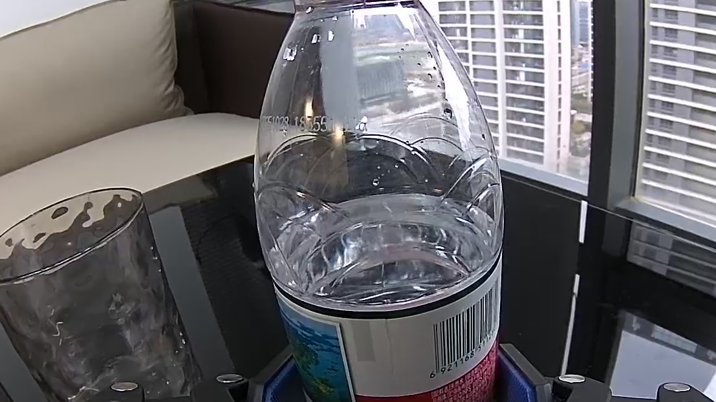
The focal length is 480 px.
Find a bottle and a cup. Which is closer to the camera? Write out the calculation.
Bottle: at (379, 200), depth: about 10.1 cm
Cup: at (74, 285), depth: about 13.9 cm
Compare the depths: 10.1 < 13.9
Answer: bottle
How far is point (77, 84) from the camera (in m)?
0.969
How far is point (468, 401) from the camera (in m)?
0.122
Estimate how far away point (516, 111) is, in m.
1.410
